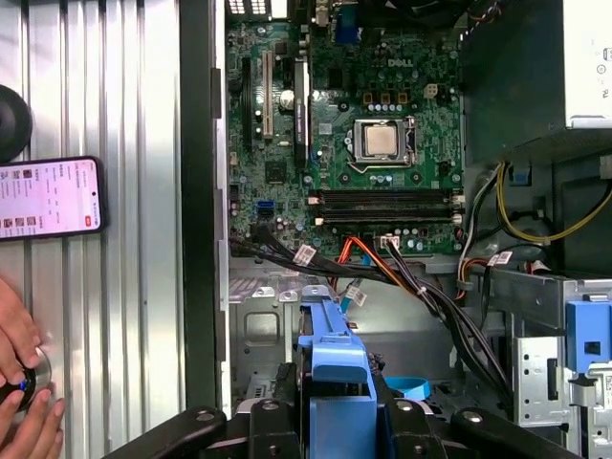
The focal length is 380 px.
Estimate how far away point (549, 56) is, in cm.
27.4
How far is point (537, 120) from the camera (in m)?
0.288
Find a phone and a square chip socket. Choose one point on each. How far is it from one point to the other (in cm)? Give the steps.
Phone: at (50, 196), depth ≈ 38.3 cm
Square chip socket: at (381, 141), depth ≈ 39.1 cm
Gap across the image ≈ 34.4 cm
Depth gap = 39.1 − 38.3 = 0.8 cm
Straight-line distance = √(gap across the image² + depth gap²) = √(34.4² + 0.8²) = 34.4 cm
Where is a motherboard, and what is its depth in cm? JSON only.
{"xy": [345, 136], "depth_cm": 39.4}
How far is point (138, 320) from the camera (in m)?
0.400
